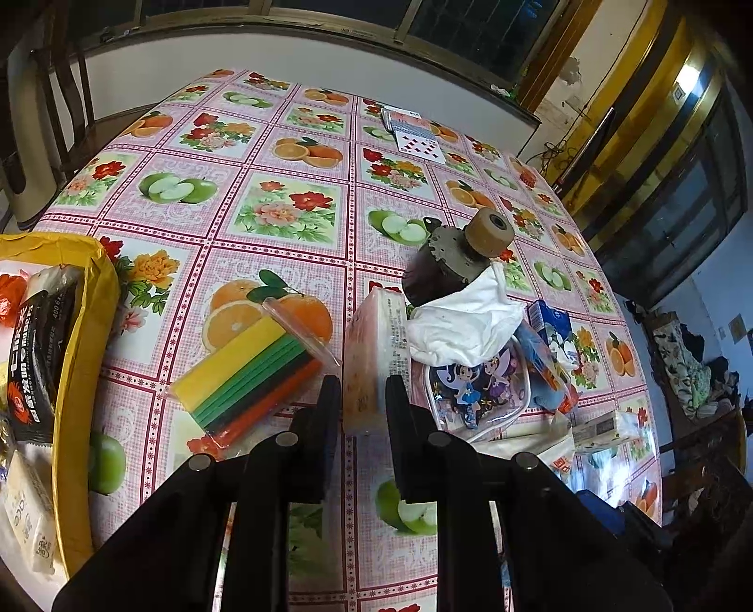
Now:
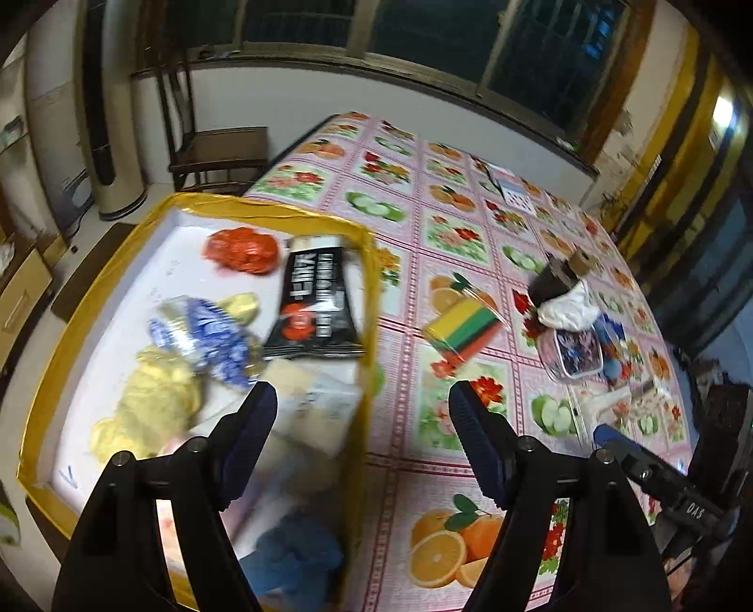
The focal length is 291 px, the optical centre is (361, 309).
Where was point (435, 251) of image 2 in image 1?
[241, 238]
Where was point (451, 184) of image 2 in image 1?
[315, 134]
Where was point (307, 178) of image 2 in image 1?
[107, 171]
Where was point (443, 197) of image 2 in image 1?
[293, 152]
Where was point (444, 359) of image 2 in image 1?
[206, 434]
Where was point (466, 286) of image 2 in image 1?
[276, 293]
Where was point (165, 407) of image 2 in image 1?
out of view
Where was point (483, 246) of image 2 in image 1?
[333, 217]
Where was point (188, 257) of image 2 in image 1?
out of view
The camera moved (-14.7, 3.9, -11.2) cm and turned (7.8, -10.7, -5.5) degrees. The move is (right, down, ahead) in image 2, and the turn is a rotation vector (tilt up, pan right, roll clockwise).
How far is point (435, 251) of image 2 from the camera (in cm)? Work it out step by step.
In image 1: (241, 238)
Lens distortion: too large to triangulate
Depth by eye ~ 35.8 cm
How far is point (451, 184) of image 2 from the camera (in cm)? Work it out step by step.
In image 1: (315, 134)
Lens distortion: too large to triangulate
Depth by eye ~ 50.9 cm
